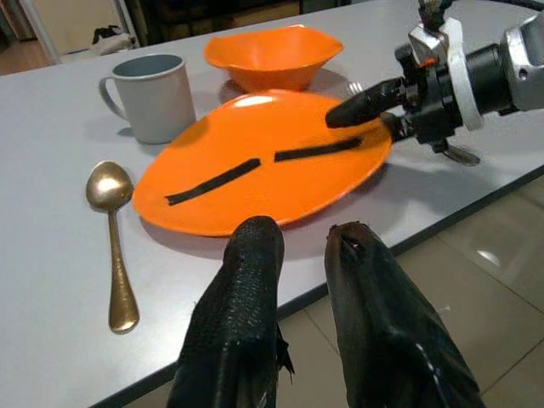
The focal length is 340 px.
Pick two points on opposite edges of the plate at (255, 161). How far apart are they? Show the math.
Real span: about 23.1 cm
Endpoints: (138, 184), (389, 135)
Apparent span = sqrt((389 - 138)^2 + (184 - 135)^2) = 256 px
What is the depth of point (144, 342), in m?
0.215
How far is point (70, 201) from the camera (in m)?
0.330
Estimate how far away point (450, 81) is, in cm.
24.0
